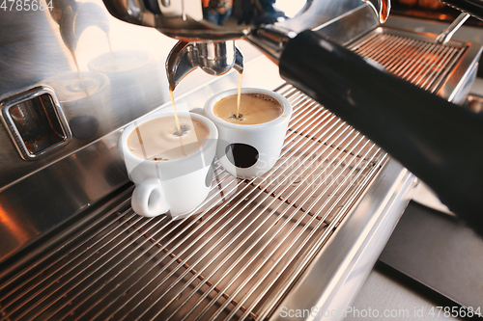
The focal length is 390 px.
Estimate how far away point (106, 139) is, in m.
0.350
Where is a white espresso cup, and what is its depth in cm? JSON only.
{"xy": [170, 173], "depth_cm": 29.1}
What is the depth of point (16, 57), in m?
0.276
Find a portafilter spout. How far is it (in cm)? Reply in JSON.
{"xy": [202, 60], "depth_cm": 27.2}
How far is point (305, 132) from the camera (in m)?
0.429
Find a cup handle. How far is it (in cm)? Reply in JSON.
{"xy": [149, 199], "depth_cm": 29.6}
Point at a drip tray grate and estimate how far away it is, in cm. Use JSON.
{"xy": [411, 58], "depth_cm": 57.9}
